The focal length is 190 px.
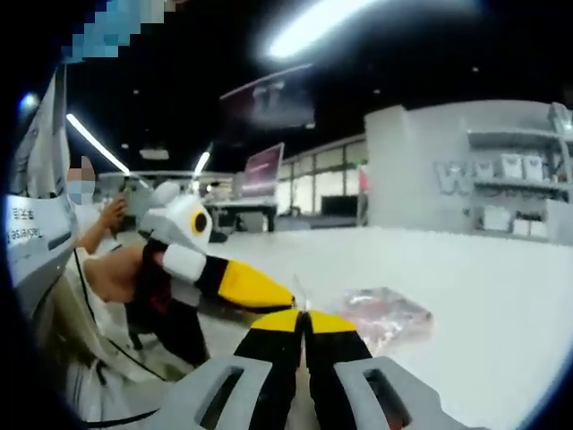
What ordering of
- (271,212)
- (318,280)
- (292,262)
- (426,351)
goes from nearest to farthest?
1. (426,351)
2. (318,280)
3. (292,262)
4. (271,212)

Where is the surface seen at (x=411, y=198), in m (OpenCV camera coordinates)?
(1.682, -0.371, 2.473)

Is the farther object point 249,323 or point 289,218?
point 289,218

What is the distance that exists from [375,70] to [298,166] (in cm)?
364.5

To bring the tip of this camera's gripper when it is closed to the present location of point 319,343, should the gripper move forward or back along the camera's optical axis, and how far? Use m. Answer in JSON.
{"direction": "back", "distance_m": 0.057}

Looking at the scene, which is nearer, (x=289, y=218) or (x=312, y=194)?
(x=289, y=218)

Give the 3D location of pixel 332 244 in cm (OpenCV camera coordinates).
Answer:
(10.3, 6.3, 56.9)

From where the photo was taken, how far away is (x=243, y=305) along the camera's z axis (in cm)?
12.1

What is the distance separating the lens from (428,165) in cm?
222.1

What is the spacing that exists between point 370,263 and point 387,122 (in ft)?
10.319

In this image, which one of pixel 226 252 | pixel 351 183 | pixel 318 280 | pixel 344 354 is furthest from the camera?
pixel 351 183

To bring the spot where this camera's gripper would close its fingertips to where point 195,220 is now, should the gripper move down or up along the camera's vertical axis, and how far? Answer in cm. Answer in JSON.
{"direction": "up", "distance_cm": 5.8}

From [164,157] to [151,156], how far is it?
42.0cm

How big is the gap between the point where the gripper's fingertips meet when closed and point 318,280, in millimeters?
147

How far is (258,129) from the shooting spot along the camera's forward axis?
79.2cm

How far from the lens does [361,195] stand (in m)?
2.898

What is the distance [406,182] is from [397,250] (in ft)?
8.343

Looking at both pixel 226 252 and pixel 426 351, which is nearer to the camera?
pixel 426 351

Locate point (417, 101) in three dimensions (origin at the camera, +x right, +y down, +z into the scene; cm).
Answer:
(186.1, -190.2, 208.8)

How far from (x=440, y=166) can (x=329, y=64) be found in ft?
6.855

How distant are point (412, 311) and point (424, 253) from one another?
1.285 feet

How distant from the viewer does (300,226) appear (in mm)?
2532

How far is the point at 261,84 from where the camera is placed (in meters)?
0.753

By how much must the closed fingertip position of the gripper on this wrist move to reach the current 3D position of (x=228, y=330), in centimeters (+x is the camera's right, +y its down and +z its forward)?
(-7.0, 3.4, 0.6)

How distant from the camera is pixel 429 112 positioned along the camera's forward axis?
2047 mm

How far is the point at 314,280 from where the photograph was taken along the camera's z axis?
27.0cm

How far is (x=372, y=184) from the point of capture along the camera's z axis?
292.9 centimetres
